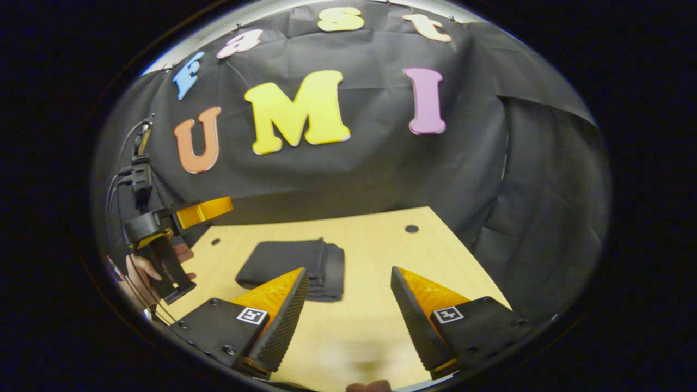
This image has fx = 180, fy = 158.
The surface at <361, 141> has a depth from the camera of forty-nine centimetres.
The folded jeans near <293, 264> have a depth from the camera of thirty-nine centimetres.
The surface at <292, 239> has a depth from the camera of fifty-five centimetres.
The surface at <467, 103> has a depth from the camera of forty-one centimetres.
The surface at <389, 218> has a depth from the camera of sixty centimetres.
The surface at <417, 106> has a depth from the camera of forty-three centimetres.
The surface at <366, 205> sits sixty-one centimetres from the camera.
